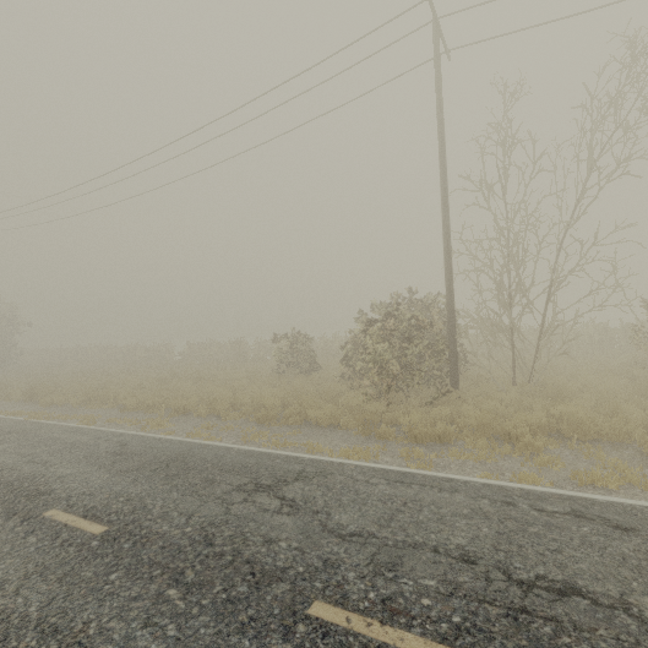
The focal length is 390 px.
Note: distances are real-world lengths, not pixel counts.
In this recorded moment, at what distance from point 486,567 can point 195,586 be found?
3.15 metres

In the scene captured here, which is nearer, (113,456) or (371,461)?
(371,461)

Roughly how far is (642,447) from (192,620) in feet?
27.6

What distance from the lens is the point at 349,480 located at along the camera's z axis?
670cm

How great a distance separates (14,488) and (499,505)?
28.0 ft

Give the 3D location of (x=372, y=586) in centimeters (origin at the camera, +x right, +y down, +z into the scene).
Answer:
(51, 271, 402)

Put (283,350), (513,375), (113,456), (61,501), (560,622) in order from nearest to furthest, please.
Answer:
(560,622), (61,501), (113,456), (513,375), (283,350)

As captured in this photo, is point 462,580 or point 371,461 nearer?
point 462,580

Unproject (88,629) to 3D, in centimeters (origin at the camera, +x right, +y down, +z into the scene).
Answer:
(-225, 294, 382)

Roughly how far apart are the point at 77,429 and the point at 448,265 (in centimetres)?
1241

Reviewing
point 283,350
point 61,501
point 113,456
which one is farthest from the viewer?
point 283,350

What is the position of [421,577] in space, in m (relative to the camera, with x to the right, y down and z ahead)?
(1.03, 2.67, 4.08)

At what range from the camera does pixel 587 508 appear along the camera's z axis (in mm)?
5226

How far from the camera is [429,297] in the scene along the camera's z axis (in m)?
15.8

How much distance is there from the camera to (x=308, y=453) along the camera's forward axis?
8621 mm

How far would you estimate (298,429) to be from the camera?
10.3 m

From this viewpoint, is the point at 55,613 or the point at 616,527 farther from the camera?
the point at 616,527

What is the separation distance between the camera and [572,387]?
11517 mm

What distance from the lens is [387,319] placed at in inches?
479

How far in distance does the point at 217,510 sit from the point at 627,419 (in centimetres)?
848

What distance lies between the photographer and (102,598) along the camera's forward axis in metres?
4.23

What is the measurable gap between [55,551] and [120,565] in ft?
3.73

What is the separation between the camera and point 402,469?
708cm
